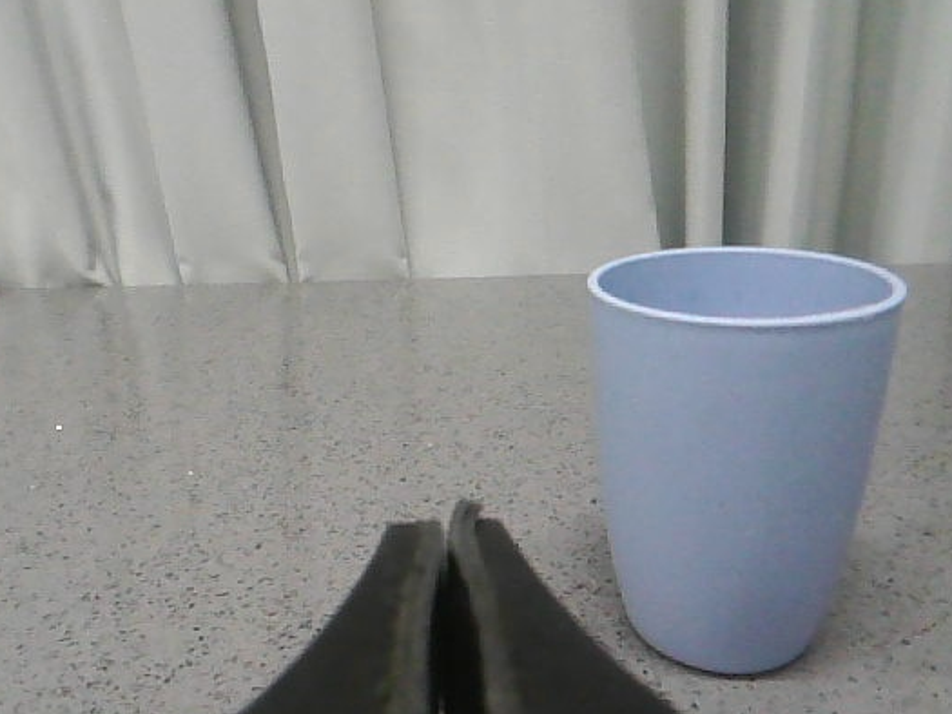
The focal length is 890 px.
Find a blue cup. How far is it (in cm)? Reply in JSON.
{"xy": [744, 357], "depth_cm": 20.1}
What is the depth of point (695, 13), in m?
0.63
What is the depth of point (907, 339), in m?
0.50
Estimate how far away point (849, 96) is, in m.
0.67
